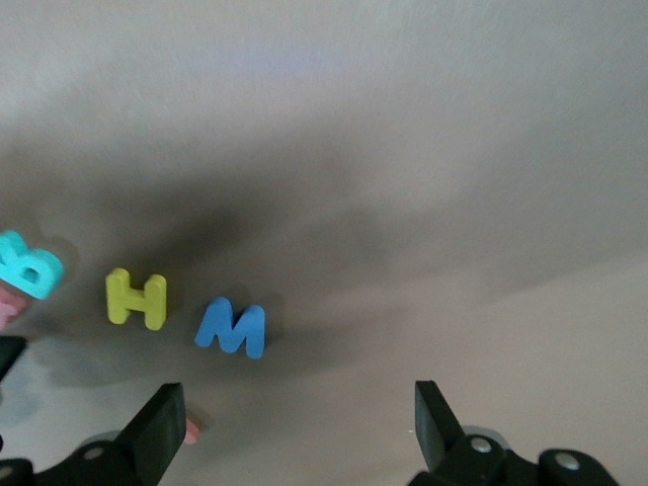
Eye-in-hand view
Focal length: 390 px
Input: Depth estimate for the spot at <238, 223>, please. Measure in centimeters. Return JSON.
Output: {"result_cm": 19.8}
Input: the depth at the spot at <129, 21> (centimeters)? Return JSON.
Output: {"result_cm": 16.2}
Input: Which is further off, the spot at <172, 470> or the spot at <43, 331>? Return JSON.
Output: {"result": "spot at <172, 470>"}
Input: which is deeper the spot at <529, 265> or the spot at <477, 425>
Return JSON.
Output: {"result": "spot at <477, 425>"}
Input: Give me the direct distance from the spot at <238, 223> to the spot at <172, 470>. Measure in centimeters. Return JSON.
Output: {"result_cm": 20.5}
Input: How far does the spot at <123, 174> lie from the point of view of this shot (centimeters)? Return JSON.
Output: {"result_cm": 18.9}
